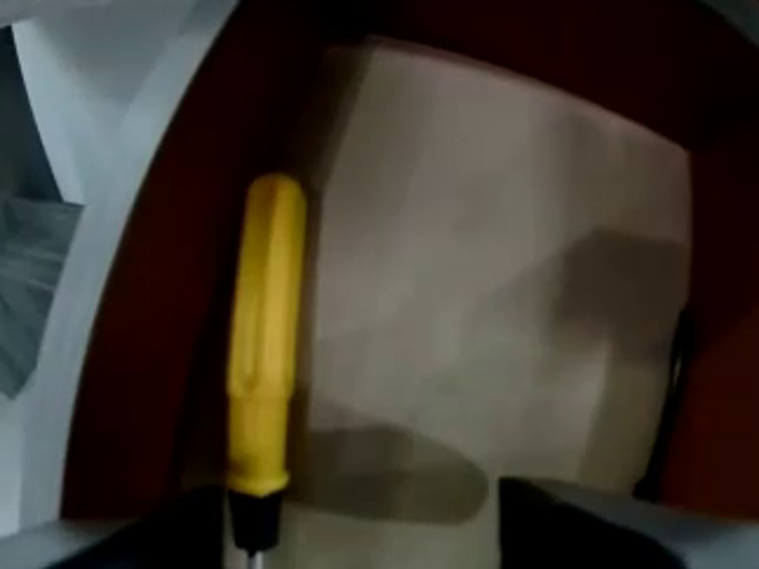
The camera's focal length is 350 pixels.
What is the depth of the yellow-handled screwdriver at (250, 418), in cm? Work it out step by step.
Actual size ≈ 1.8 cm
Edge pixels: (228, 417), (287, 422)
Size in pixels = √((287 - 228)² + (422 - 417)²) = 59 px
Distance from the camera = focal length · actual size / size in pixels = 350 · 1.8 / 59 = 10.7 cm
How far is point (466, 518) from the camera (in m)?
0.11
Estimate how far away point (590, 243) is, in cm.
11.7
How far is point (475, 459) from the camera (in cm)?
11.3
